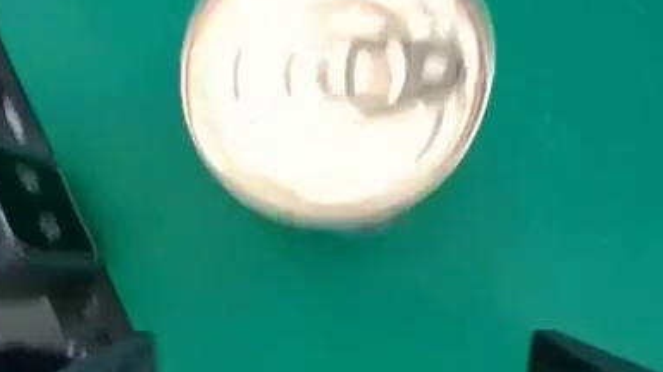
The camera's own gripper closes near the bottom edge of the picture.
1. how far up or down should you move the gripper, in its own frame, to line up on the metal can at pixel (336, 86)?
Move the gripper 1.9 in up.
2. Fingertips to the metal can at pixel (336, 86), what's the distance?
3.5 in away.
